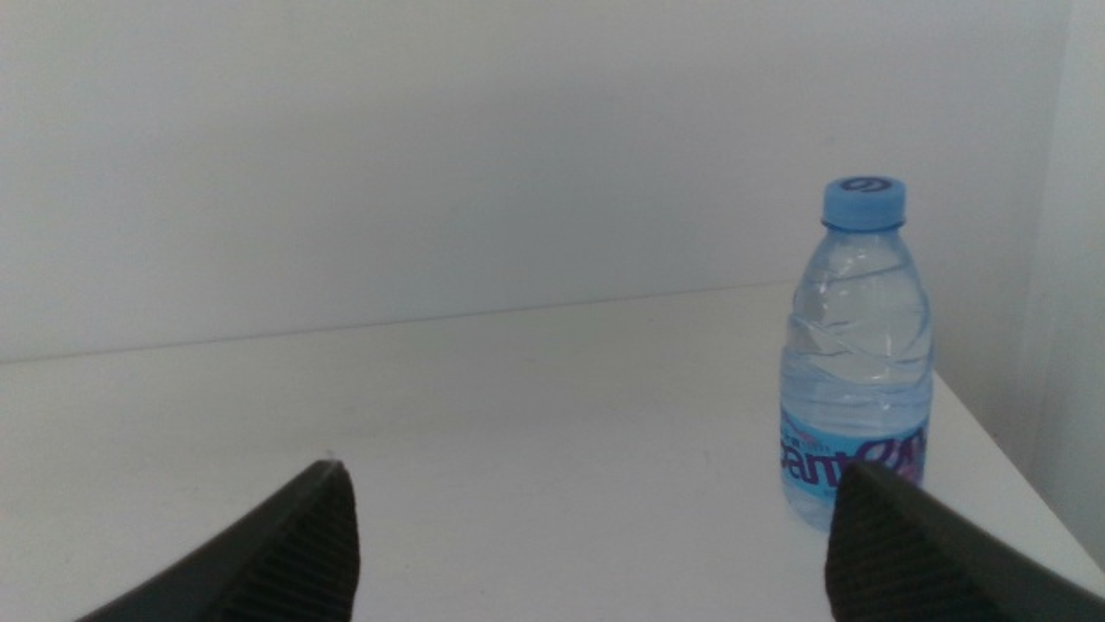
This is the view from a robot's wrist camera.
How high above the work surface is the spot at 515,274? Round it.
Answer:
About 3 centimetres
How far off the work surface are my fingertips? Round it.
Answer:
About 19 centimetres
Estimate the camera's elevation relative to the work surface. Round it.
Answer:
About 27 centimetres
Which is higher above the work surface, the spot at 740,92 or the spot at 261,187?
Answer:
The spot at 740,92
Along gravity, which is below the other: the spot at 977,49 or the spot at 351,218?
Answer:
The spot at 351,218
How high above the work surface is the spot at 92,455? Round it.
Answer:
About 0 centimetres
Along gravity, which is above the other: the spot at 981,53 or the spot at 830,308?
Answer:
The spot at 981,53
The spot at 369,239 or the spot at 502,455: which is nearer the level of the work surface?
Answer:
The spot at 502,455
